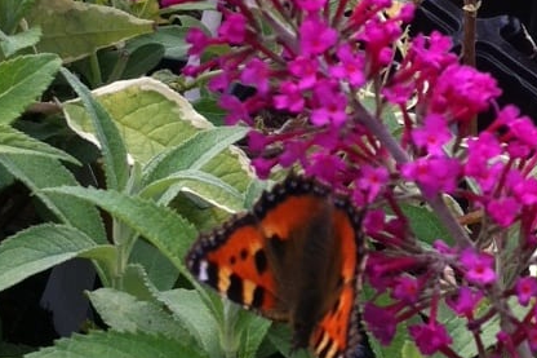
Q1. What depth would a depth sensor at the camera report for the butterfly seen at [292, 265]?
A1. 39.9 cm

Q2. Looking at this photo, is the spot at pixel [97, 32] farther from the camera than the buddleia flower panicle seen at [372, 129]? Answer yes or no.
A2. Yes

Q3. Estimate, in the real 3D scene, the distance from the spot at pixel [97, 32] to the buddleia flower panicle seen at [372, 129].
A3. 22.7 cm

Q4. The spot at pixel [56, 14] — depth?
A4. 58.2 cm

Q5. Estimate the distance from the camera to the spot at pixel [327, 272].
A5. 39.5 cm

